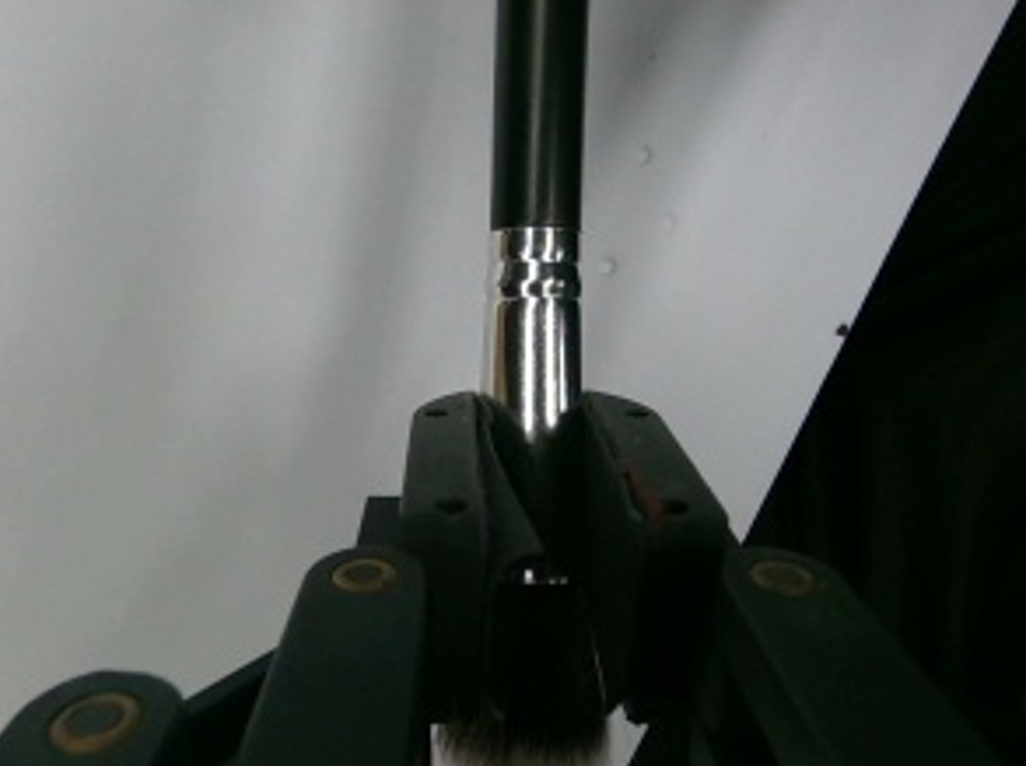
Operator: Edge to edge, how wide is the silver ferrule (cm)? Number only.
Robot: 1.0
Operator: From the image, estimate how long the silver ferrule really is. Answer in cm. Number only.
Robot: 2.4
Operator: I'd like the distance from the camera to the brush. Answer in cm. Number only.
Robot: 8.5
